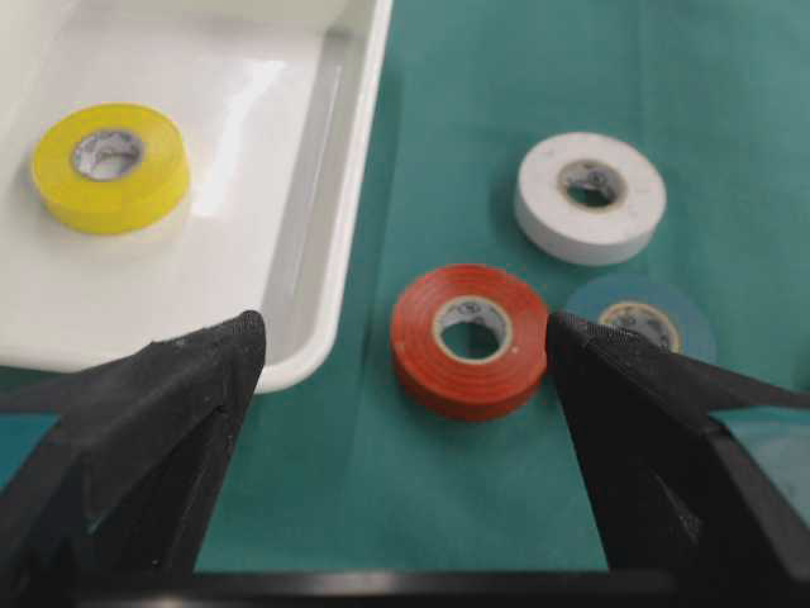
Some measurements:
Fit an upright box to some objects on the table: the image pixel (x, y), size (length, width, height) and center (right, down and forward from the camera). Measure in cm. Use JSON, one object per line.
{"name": "white tape roll", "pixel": [587, 199], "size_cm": [7.6, 7.3, 1.9], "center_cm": [9.5, -5.3, 42.3]}

